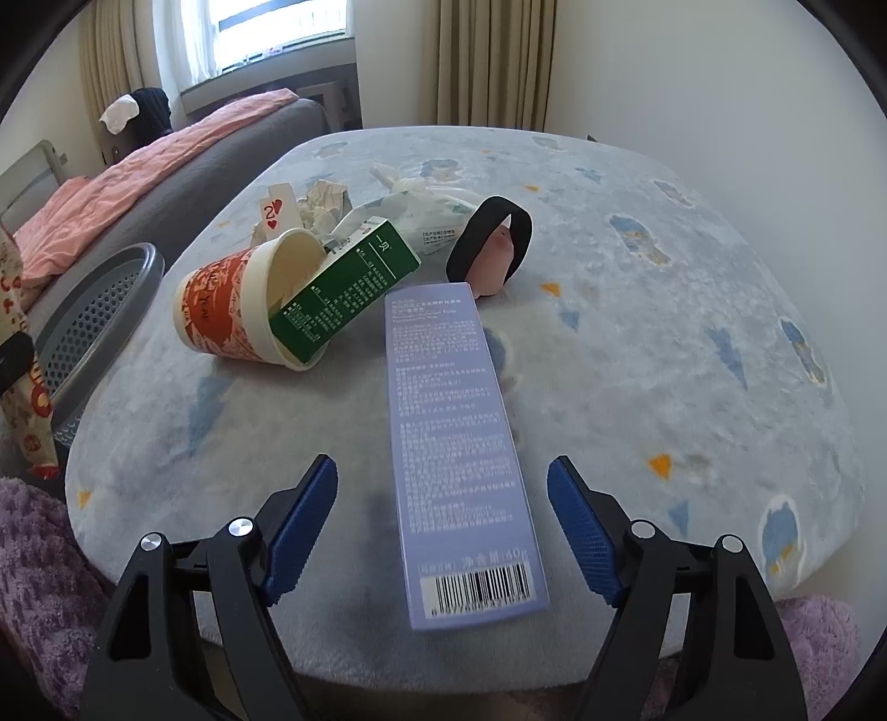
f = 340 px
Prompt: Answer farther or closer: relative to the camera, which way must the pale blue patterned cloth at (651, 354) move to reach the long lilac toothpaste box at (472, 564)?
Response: closer

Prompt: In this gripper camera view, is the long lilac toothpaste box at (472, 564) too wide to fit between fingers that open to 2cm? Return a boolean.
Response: true

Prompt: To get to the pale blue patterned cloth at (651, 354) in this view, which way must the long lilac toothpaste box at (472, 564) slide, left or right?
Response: right

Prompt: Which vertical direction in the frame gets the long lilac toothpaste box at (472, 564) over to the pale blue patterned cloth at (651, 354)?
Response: up

